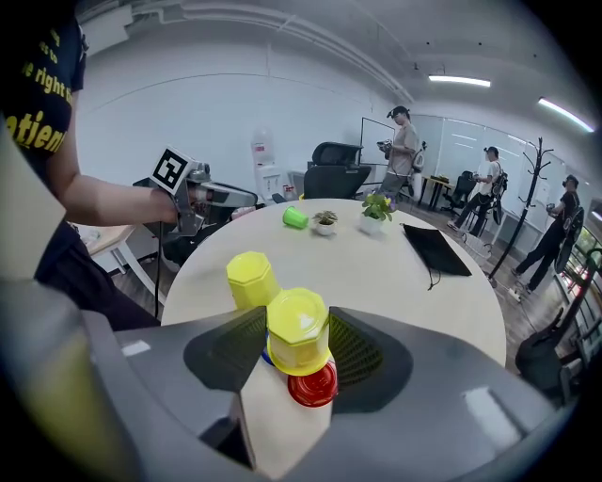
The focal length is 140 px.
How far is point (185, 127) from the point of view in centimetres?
112.4

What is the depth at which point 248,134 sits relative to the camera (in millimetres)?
1561

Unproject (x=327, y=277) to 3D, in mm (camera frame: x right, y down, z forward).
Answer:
(66, 92, 324)

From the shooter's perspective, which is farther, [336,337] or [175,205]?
[175,205]

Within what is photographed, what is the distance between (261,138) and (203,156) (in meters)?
0.75

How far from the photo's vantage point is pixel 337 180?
81.0 cm

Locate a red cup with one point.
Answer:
(313, 383)

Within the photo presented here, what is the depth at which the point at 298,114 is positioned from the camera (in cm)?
174.2

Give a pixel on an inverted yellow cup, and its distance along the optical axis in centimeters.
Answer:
(297, 330), 10.1 centimeters

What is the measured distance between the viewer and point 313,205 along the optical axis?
0.72 metres

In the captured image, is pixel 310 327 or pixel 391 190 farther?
pixel 391 190

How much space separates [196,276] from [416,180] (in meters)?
2.47

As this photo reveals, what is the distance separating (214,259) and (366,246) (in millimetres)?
463

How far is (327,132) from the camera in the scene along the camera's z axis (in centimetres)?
212.0

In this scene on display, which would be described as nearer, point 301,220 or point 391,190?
point 301,220

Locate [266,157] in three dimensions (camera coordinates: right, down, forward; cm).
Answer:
(-42.4, -103.6, 165.8)

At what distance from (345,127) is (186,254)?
314.0 cm

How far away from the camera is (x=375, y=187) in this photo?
329.0 cm

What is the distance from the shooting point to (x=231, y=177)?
5.599ft
